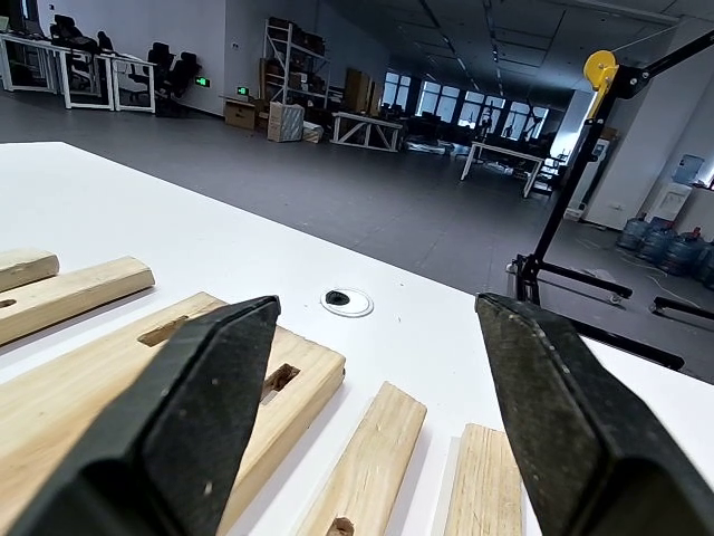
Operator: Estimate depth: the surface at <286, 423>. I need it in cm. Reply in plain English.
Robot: The distance from the camera to the surface at <286, 423> comes out to 19.5 cm.
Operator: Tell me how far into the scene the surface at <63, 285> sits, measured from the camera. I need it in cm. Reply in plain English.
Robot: Along the camera's viewing axis, the surface at <63, 285> is 26.6 cm out.
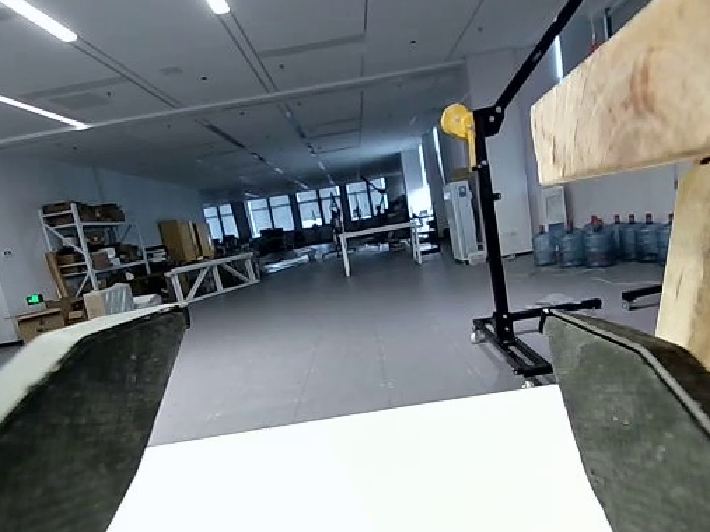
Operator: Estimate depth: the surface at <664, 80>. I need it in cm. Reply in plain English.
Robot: The distance from the camera to the surface at <664, 80> comes out to 7.4 cm.
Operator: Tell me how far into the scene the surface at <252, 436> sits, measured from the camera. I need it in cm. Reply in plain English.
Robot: Along the camera's viewing axis, the surface at <252, 436> is 45.7 cm out.
